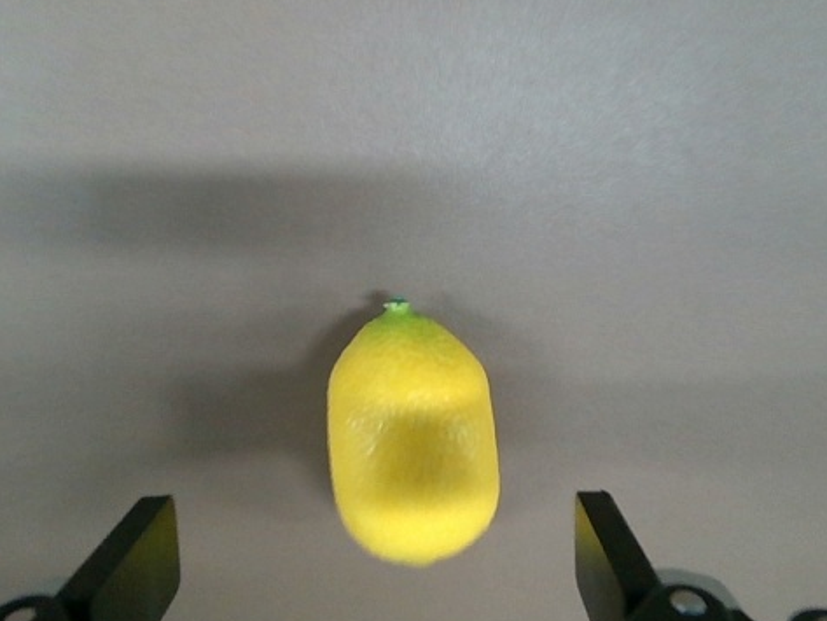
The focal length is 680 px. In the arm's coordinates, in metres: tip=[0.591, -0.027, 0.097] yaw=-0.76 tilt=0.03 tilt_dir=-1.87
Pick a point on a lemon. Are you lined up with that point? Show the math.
Lemon: pixel (411, 425)
Going straight down, the gripper lands at: (383, 428)
Offset right in the image ≈ 0.009 m
Offset up in the image ≈ 0.001 m
Image right, in the arm's axes = (cos(yaw), sin(yaw)) = (cos(-0.76), sin(-0.76)) = (0.725, -0.689)
Image up, in the arm's axes = (-sin(yaw), cos(yaw)) = (0.689, 0.725)
Move = offset right × image right + offset up × image up = 0.009 × (0.725, -0.689) + 0.001 × (0.689, 0.725) = (0.007, -0.005) m
New position = tip + move = (0.591, -0.027) + (0.007, -0.005) = (0.598, -0.032) m
Length of the move = √(0.007² + (-0.005)²) = 0.009 m
Lined up (within 0.02 m)? 0.009 < 0.02, so yes
